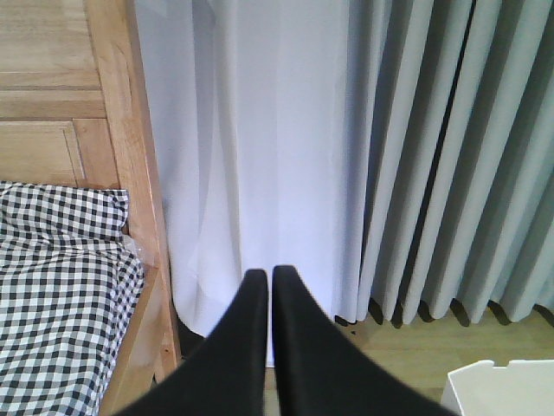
**How far back from the lens is the surface at (531, 32) (centimeters)? Tell me briefly.**
91.8 centimeters from the camera.

**For the log: distance between the surface at (357, 62) and the surface at (48, 358) (centimeters)? Tell me briefly.**
Close to 79.8 centimeters.

**How far is it from the surface at (484, 105) over to the surface at (298, 190) (centimeters)? Tell me briefly.**
Looks like 49.7 centimeters.

**The surface at (484, 105) is less than 200 centimeters from camera, true? Reply YES or NO.**
YES

**need distance the surface at (481, 94) to the surface at (338, 264)
In centimeters, please. Tell me briefly.**
~53.5 centimeters

**Work out which of the surface at (48, 358) and the surface at (357, 62) is closer to the camera. Tell me briefly.**
The surface at (48, 358) sits closer.

